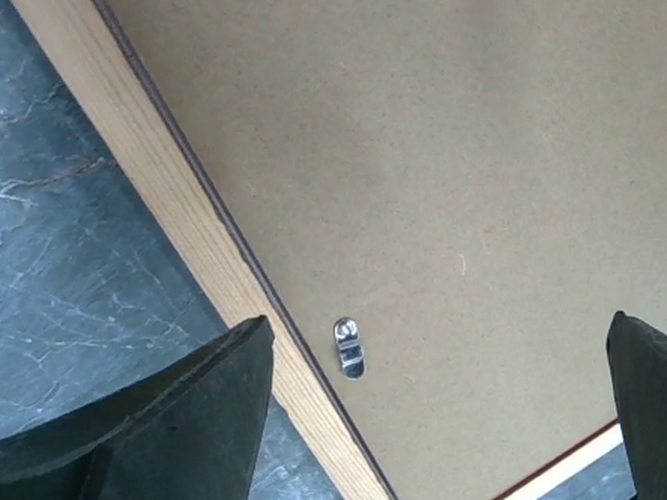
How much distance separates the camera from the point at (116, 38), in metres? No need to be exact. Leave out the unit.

0.16

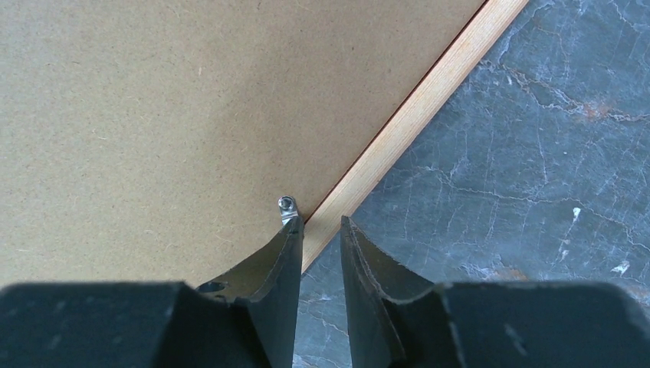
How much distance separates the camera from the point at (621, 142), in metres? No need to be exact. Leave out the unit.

0.18

